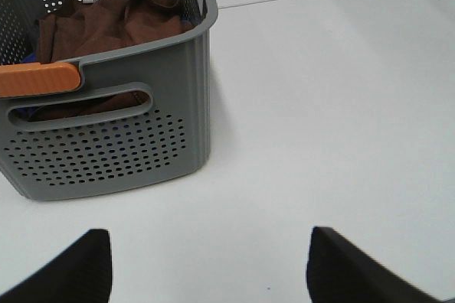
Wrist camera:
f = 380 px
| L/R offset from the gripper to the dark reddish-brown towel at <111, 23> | 11 centimetres to the left |
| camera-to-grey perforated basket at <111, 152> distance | 38 centimetres |
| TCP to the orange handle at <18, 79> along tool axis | 19 centimetres |
